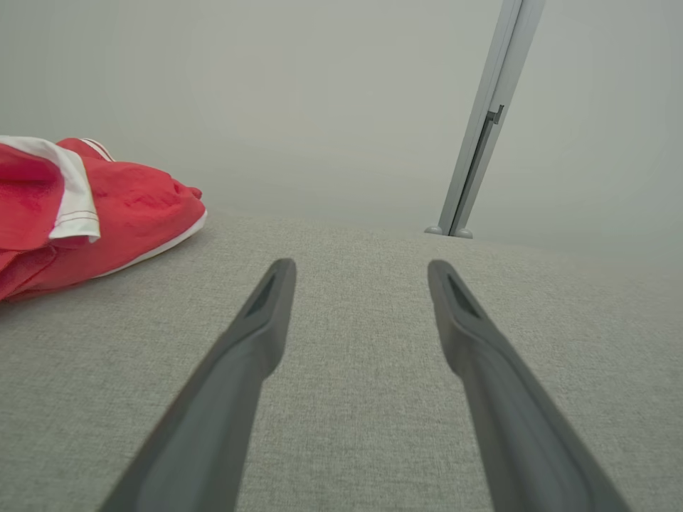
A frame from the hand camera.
camera to the point at <295, 385> distance pls
[centimeters]
22.5
camera to the point at <170, 99> distance pls
[centimeters]
64.5
camera to the garment @ <40, 214> distance pls
[centimeters]
24.6
camera to the point at <129, 58> distance pls
[centimeters]
61.4
camera to the point at <279, 446> distance pls
[centimeters]
19.3
